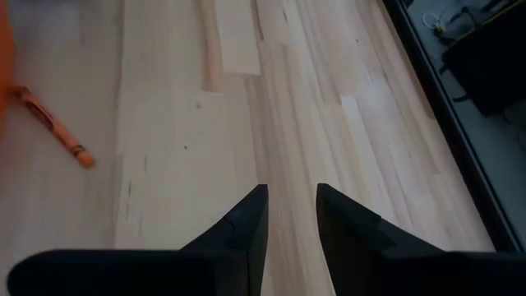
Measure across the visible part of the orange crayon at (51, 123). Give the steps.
Physical size ≈ 8.1 cm
Opposite edges: (15, 86), (91, 165)
Size in the image = sqrt((91 - 15)^2 + (165 - 86)^2) = 110 px
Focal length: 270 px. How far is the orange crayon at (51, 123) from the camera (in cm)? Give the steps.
Distance from the camera = focal length * physical size / size in the image = 270 * 8.1 / 110 = 19.9 cm
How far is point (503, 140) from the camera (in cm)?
200.0
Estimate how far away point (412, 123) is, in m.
0.346
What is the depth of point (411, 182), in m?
0.301
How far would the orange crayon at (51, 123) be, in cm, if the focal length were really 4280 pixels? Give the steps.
Distance from the camera = focal length * physical size / size in the image = 4280 * 8.1 / 110 = 315.2 cm
